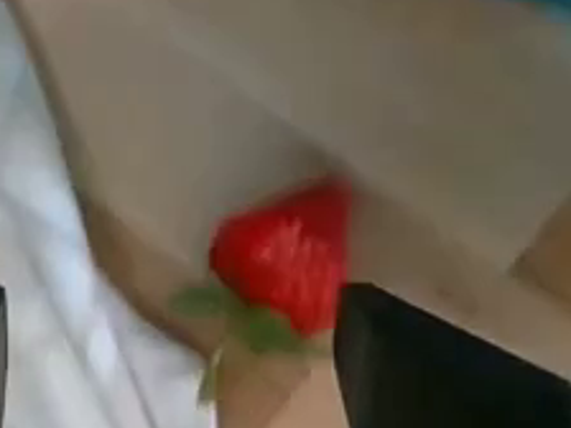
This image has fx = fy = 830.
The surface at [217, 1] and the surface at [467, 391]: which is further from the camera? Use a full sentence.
Between the surface at [217, 1] and the surface at [467, 391], the more distant from the lens is the surface at [217, 1].

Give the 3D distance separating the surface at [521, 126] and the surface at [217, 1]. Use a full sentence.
In the real scene, the surface at [521, 126] and the surface at [217, 1] are separated by 74 mm, point to point.

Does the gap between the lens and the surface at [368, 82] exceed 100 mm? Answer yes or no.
Yes

